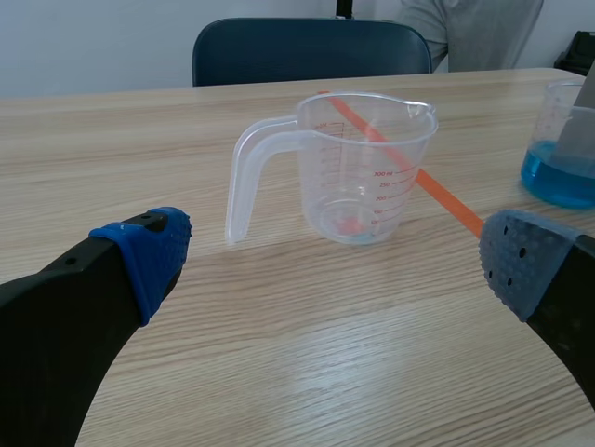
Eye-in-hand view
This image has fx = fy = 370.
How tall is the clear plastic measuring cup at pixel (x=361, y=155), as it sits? About 0.088 m.
